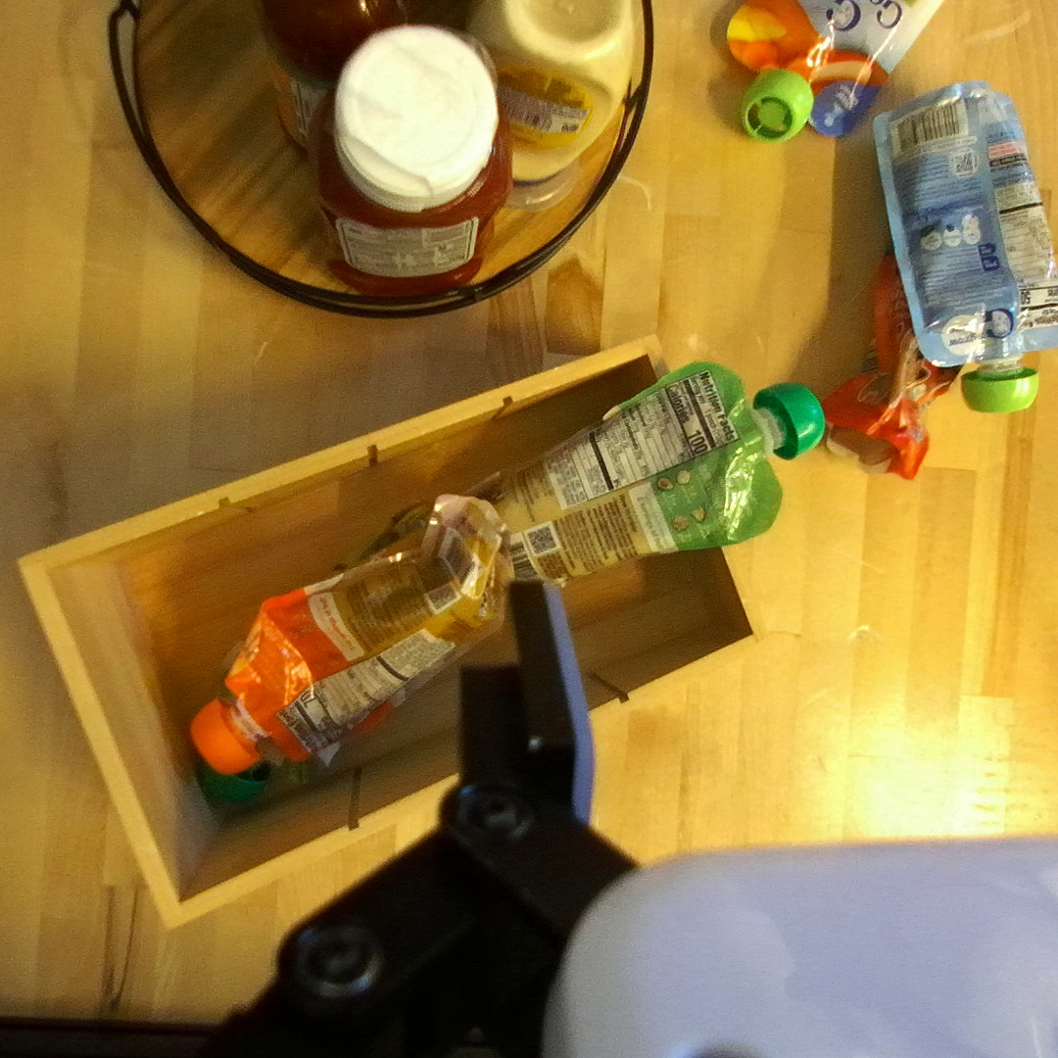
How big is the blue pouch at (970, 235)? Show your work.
Actual size ≈ 13.0 cm
Edges: (927, 94), (1008, 359)
Size in the image = √((1008 - 927)² + (359 - 94)²) = 277 px
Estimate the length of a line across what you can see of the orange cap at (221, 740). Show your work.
Actual size ≈ 3.1 cm
Edges: (200, 709), (242, 771)
Size in the image = √((242 - 200)² + (771 - 709)²) = 75 px
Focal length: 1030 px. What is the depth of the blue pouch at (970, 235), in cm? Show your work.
Distance from the camera = focal length · actual size / size in the image = 1030 · 13.0 / 277 = 48.3 cm
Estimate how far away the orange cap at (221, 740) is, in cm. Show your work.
Distance from the camera = focal length · actual size / size in the image = 1030 · 3.1 / 75 = 42.6 cm
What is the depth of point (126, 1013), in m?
0.500
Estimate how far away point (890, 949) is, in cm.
7.3
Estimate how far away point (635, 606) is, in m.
0.504
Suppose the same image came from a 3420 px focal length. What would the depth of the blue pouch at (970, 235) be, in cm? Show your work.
Distance from the camera = focal length · actual size / size in the image = 3420 · 13.0 / 277 = 160.5 cm
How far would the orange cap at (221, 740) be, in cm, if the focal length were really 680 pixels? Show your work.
Distance from the camera = focal length · actual size / size in the image = 680 · 3.1 / 75 = 28.1 cm
